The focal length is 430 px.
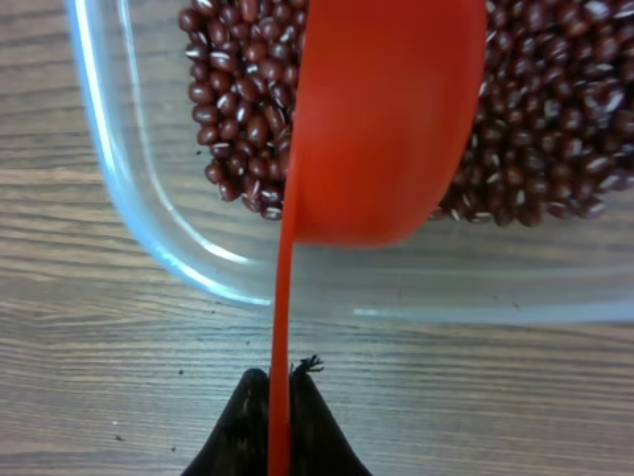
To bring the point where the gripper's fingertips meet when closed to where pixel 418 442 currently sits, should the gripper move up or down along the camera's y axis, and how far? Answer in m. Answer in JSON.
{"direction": "down", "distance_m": 0.067}

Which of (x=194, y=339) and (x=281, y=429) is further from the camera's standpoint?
(x=194, y=339)

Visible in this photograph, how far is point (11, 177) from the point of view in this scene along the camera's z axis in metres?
0.178

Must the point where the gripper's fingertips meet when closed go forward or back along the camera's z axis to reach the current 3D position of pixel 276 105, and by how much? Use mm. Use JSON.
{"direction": "forward", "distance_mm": 32}

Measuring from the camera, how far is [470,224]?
174mm

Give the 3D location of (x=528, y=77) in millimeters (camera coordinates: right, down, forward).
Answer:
(62, -47, 129)

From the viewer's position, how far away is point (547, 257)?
17.7 centimetres

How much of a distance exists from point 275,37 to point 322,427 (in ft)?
0.336

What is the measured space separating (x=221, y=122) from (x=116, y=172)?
0.231 ft

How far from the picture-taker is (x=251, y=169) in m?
0.131

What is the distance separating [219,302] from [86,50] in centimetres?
11.6

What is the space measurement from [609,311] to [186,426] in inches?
8.11

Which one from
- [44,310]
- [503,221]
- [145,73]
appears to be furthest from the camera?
[44,310]

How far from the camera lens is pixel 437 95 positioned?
0.098 meters

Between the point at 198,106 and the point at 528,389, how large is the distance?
0.185 metres

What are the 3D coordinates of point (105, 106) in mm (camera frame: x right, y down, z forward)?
(-85, -52, 164)

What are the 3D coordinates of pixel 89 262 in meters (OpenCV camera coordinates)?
(-0.106, 0.011, 0.191)

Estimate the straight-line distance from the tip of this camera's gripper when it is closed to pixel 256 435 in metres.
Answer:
0.031

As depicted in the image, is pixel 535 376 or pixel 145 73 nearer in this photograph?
pixel 145 73

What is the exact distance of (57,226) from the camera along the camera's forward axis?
185mm

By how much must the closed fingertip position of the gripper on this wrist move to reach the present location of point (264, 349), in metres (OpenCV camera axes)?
(-0.018, 0.018, 0.107)

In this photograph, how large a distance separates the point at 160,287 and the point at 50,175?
2.67 inches

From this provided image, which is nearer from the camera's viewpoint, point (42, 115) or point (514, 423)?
point (42, 115)

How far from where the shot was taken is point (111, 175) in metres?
0.175

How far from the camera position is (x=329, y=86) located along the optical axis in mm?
95

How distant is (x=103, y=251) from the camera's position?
18.9cm

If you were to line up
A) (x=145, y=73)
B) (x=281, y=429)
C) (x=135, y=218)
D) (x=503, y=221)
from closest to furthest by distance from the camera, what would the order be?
(x=281, y=429) → (x=503, y=221) → (x=145, y=73) → (x=135, y=218)
